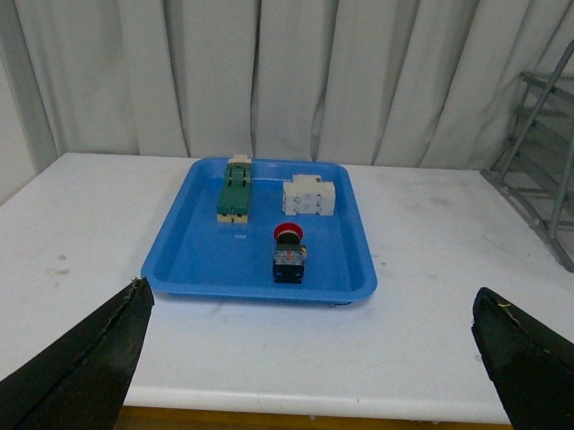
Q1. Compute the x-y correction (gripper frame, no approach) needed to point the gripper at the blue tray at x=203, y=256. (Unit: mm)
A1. Shift 95mm to the left and 253mm down.

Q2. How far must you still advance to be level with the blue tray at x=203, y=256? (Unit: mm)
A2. Still 335mm.

